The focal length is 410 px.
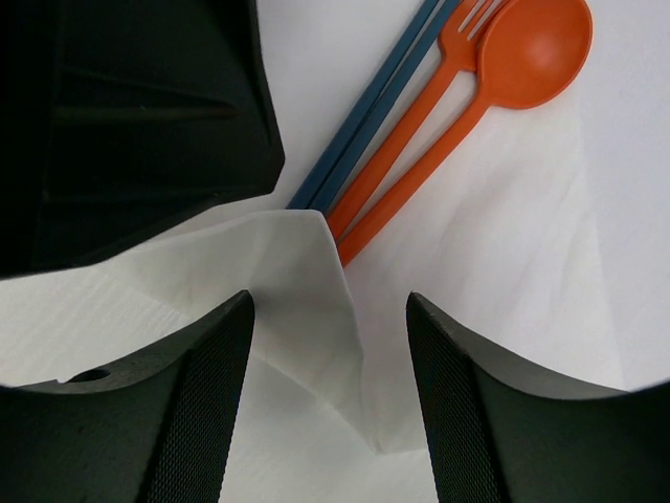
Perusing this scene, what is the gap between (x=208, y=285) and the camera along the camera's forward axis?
0.508ft

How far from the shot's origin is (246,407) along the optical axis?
0.161 m

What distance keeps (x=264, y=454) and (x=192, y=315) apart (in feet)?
0.208

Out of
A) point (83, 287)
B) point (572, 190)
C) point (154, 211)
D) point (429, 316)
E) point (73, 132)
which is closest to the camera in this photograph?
point (73, 132)

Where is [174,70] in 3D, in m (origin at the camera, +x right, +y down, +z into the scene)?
(-0.028, -0.031, 0.071)

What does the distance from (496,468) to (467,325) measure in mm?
108

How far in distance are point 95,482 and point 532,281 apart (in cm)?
16.7

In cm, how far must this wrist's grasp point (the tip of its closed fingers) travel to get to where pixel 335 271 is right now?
1.3

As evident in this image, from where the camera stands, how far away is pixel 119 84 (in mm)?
63

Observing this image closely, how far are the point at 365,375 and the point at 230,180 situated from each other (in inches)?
4.01

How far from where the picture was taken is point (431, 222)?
16.5 cm

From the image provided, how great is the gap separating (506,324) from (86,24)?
0.561 feet

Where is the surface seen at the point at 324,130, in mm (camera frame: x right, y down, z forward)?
(-5, -46, 155)

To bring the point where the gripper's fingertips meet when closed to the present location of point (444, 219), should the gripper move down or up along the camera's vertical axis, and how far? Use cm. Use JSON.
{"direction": "up", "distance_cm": 3.1}

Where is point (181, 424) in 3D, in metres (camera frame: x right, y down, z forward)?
(-0.030, 0.034, 0.079)

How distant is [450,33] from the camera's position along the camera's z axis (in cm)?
15.6

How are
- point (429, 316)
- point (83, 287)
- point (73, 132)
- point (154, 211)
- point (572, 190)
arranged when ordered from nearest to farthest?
1. point (73, 132)
2. point (154, 211)
3. point (429, 316)
4. point (83, 287)
5. point (572, 190)

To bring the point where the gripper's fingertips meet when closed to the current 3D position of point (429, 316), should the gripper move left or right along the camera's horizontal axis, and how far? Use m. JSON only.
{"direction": "right", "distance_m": 0.029}

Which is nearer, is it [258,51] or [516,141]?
[258,51]

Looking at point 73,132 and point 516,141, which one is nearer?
point 73,132

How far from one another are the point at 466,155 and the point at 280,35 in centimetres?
8.5

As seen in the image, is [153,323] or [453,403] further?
[153,323]

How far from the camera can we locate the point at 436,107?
0.160 m

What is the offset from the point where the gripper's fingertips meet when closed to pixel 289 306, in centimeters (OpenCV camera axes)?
(-1.5, 0.3, 0.9)

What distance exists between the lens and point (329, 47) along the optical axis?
6.01 inches

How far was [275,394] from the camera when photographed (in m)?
0.162

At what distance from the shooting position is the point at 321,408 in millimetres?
165
